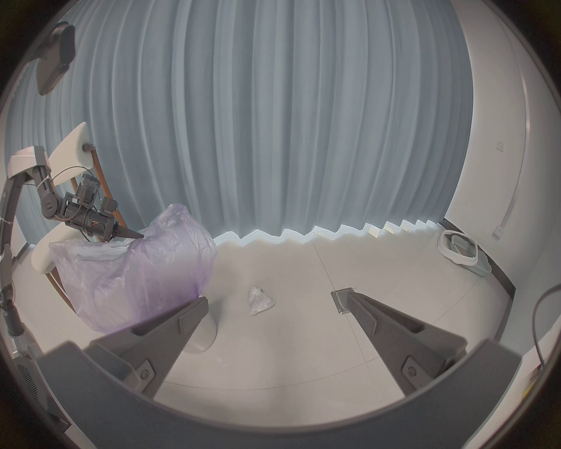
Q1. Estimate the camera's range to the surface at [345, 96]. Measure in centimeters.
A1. Roughly 56 centimeters

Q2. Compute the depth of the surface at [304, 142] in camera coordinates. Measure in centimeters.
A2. Roughly 68 centimeters

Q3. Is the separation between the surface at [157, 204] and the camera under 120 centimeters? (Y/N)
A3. Y

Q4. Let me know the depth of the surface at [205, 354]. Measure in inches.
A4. Roughly 16 inches

